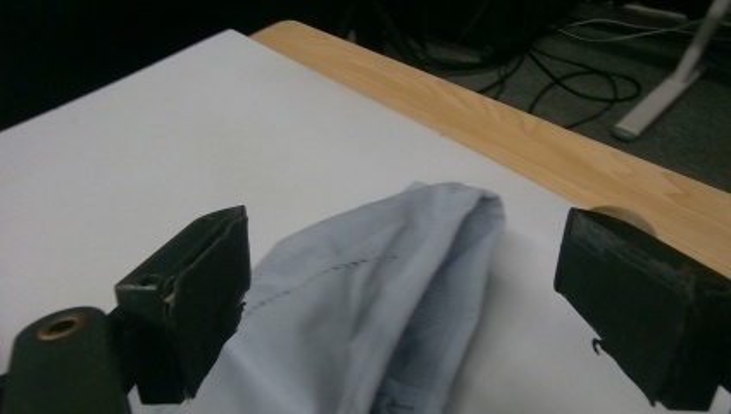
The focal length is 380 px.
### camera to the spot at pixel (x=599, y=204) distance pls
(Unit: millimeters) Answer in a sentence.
It's about 290 mm away.

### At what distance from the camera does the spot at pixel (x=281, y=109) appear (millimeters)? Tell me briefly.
Somewhere near 396 mm.

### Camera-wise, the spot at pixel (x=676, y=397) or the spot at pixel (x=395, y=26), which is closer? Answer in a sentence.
The spot at pixel (x=676, y=397) sits closer.

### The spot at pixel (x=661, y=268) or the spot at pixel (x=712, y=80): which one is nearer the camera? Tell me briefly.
Closer: the spot at pixel (x=661, y=268)

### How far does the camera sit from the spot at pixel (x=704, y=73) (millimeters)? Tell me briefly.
1383 mm from the camera.

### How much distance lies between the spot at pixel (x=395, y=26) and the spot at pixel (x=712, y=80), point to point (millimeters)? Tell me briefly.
Around 1170 mm.

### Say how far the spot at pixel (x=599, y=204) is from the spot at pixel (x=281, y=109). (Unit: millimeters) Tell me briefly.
Approximately 307 mm.

